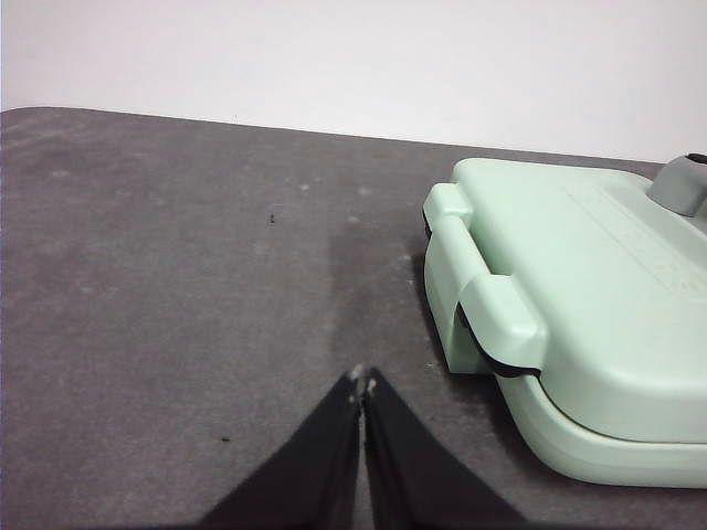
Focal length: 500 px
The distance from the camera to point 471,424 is two hundred seventy-seven millimetres.
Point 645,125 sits seven hundred thirty-three millimetres from the camera.
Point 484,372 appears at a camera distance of three hundred eight millimetres.
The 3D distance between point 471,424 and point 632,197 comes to two hundred eight millimetres.
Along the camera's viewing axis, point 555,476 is two hundred fifty-four millimetres out.
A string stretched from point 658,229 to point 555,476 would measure one hundred sixty-eight millimetres.
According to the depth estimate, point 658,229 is three hundred fifteen millimetres from the camera.
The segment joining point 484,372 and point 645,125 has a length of six hundred seven millimetres.
